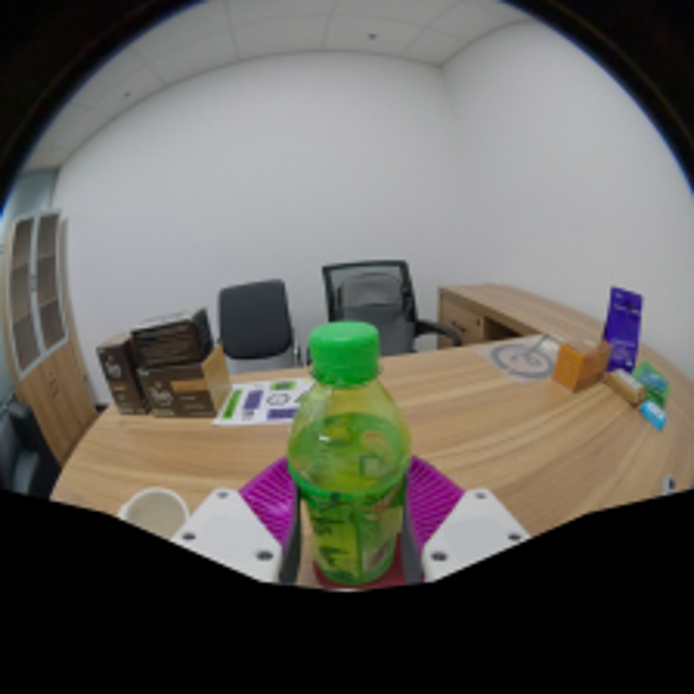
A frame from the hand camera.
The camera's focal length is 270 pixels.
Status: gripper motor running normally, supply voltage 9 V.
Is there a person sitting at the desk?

No, nobody is there.

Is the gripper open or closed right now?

It appears to be closed around the bottle.

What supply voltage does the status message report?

9 V

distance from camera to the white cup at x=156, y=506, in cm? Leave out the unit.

15.4

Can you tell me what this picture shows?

A gripper with purple ribbed fingers is around a green-capped bottle at a wooden desk in an office, with boxes, papers and a cup on the desk and chairs behind it.

